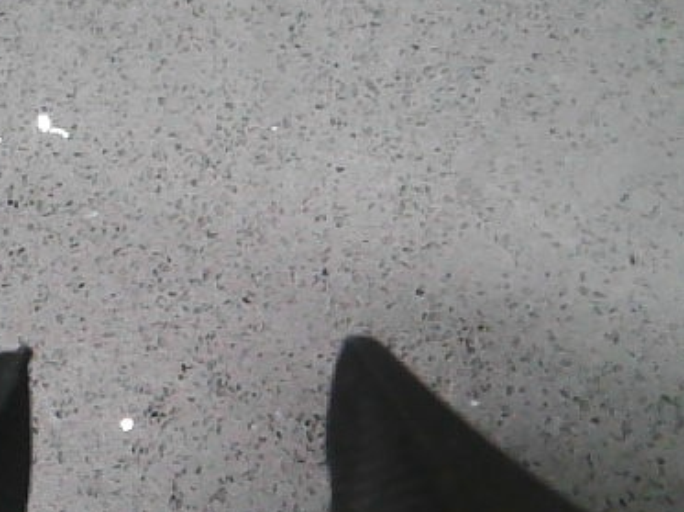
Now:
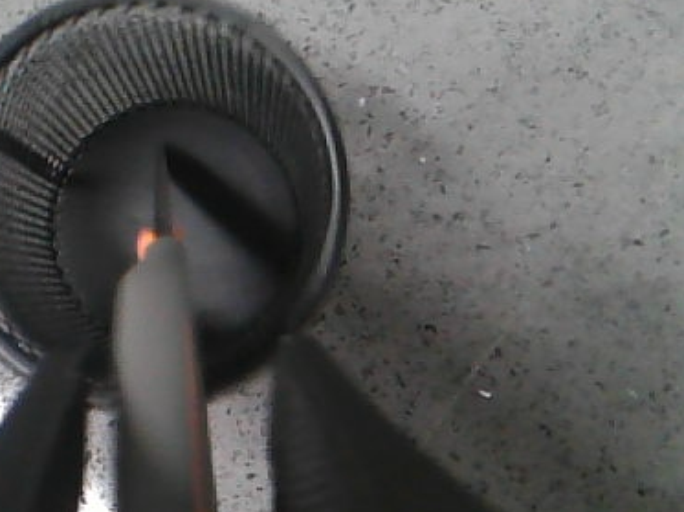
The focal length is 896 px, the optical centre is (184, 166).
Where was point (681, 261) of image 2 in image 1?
out of view
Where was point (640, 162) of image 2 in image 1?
out of view
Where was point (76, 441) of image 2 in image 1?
on the gripper
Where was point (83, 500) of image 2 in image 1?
on the gripper
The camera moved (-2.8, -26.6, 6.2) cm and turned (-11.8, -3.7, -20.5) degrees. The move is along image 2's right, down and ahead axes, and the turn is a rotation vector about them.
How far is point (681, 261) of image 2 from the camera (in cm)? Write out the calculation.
Same point in image 1: out of view, so can't triangulate
Depth by eye ≈ 27.5 cm
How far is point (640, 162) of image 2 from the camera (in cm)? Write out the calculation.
Same point in image 1: out of view, so can't triangulate
Depth by eye ≈ 28.2 cm
